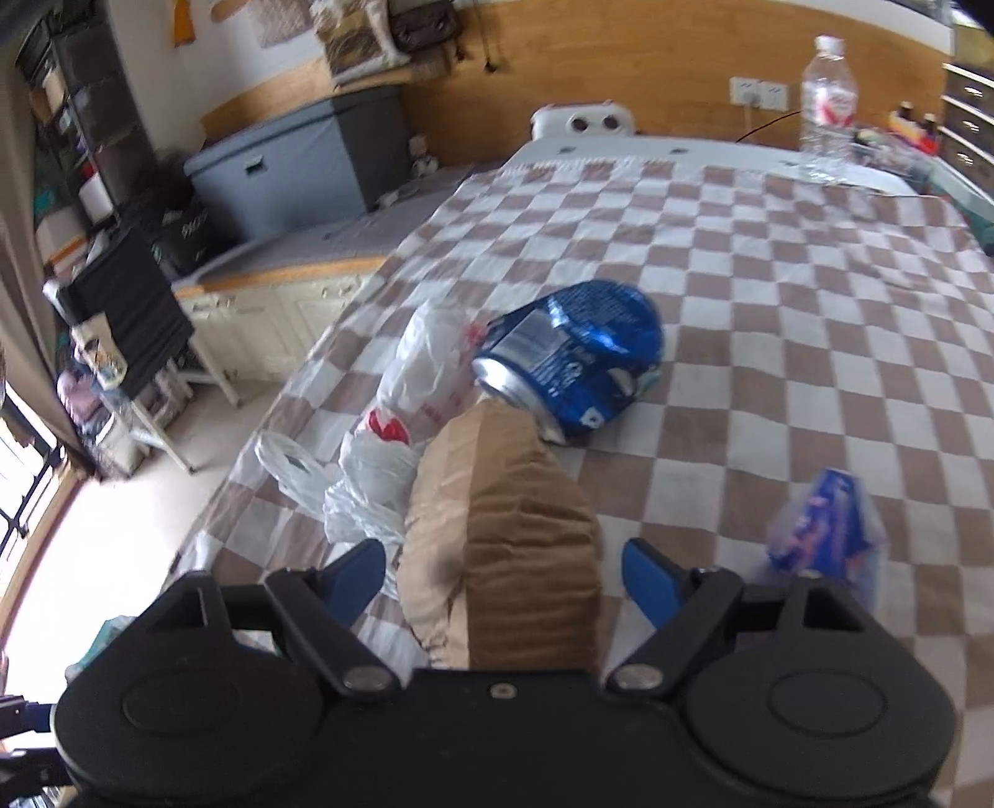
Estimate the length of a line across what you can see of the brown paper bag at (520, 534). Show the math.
True span ≈ 7.2 cm
Endpoints: (407, 534), (599, 534)
Apparent span = 599 - 407 = 192 px
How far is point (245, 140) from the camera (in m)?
1.004
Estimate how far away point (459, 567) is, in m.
0.147
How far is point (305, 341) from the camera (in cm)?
134.7
